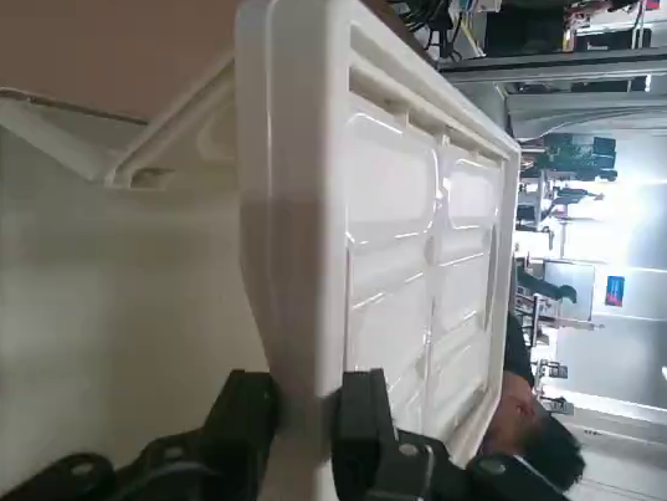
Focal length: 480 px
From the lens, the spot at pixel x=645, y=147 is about 6.15m away.
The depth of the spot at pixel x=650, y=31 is 5.69m.
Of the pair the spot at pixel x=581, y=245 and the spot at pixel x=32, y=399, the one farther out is the spot at pixel x=581, y=245.
